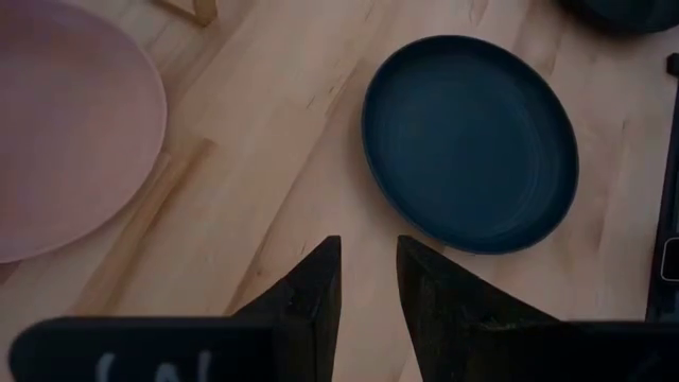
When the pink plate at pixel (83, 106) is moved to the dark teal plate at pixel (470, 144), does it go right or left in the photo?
Right.

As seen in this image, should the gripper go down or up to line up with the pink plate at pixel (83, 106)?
Up.

